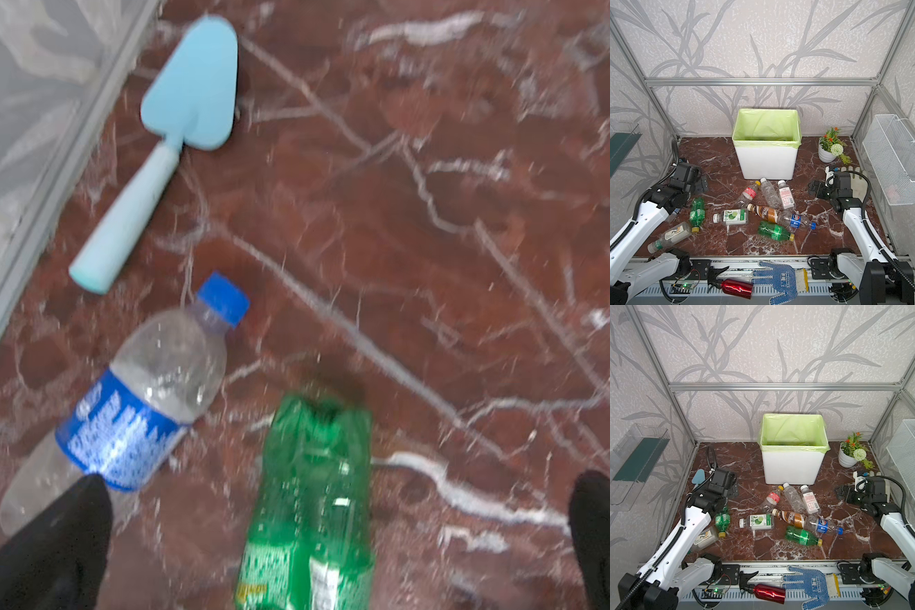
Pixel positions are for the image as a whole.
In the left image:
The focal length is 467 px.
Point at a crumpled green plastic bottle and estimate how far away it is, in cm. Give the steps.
Location: (311, 515)
Opposite edges: (252, 520), (370, 537)
Apparent span = sqrt((370 - 252)**2 + (537 - 520)**2) = 119 px
Physical span ~ 6.1 cm
Distance = focal length * physical span / apparent span = 467 * 6.1 / 119 = 23.9 cm
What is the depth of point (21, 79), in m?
0.367
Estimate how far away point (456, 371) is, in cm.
28.4
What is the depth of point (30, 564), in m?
0.072
